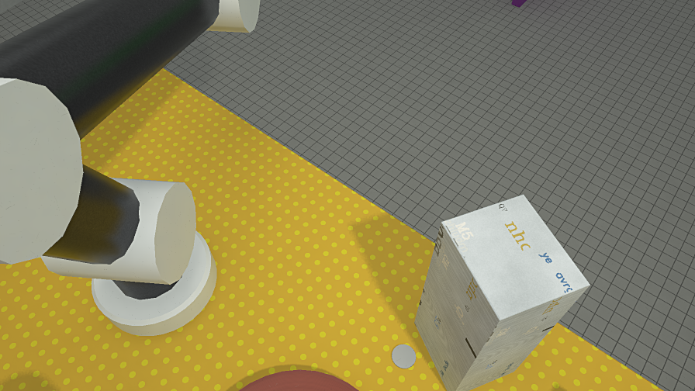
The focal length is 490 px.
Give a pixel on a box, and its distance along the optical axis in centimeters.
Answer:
(493, 292), 31.5 centimeters

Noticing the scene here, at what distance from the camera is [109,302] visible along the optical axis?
47.5 centimetres

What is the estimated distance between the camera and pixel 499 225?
0.34 meters

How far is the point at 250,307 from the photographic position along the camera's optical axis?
50.8 centimetres

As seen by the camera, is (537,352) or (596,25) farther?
(596,25)

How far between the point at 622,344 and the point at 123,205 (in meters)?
1.51

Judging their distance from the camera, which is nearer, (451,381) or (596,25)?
(451,381)

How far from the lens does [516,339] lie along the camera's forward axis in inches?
14.28

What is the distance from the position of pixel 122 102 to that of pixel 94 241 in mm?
101

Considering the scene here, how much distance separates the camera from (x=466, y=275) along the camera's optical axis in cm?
33.3

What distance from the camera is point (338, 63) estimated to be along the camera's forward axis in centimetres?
220.5

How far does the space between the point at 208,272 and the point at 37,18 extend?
2551 mm

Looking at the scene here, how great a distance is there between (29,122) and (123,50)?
4.41 inches

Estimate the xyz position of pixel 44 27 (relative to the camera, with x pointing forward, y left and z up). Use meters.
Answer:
(0.306, 0.188, 0.104)

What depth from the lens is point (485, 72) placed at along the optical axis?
7.094 feet

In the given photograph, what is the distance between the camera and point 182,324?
49.1 cm

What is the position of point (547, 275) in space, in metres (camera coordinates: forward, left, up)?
(0.322, -0.131, -0.052)

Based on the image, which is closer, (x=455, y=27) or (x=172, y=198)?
(x=172, y=198)

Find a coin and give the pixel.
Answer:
(403,356)
